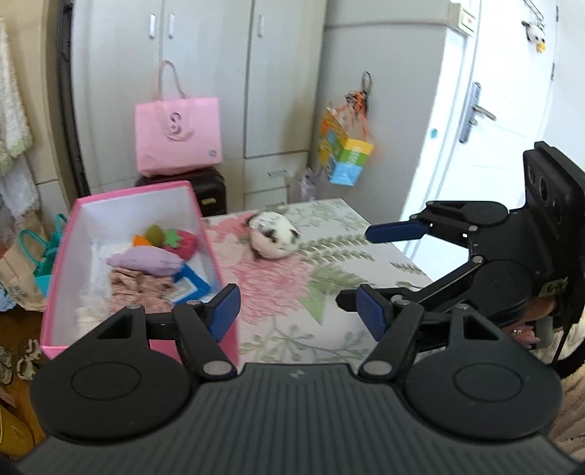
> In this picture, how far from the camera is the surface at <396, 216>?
About 0.91 metres.
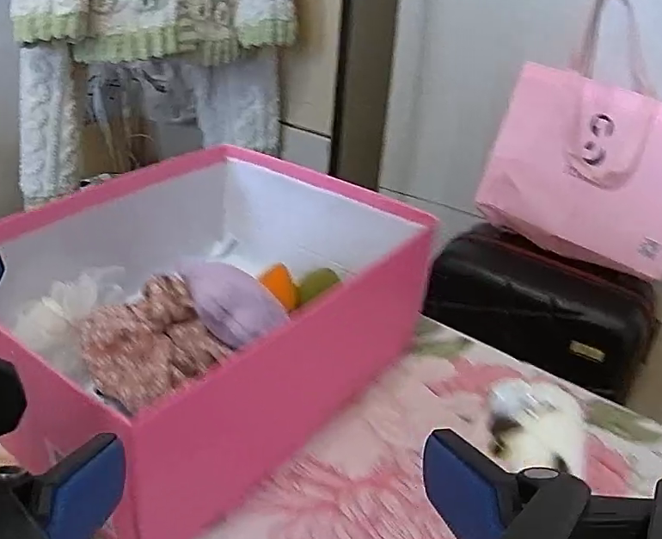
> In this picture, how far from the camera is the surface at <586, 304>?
About 0.88 metres.
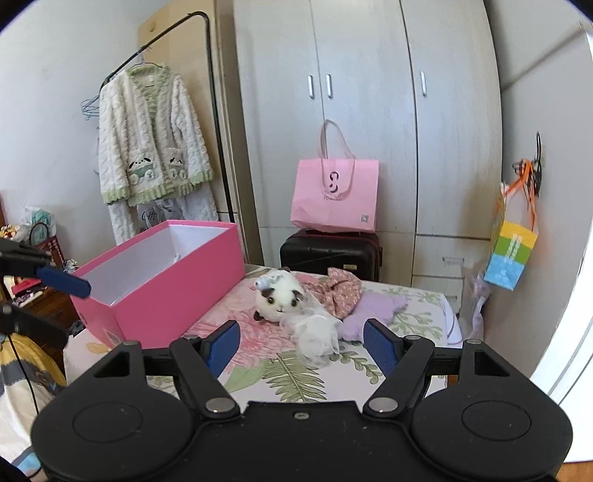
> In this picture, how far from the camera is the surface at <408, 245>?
About 1.08 metres.
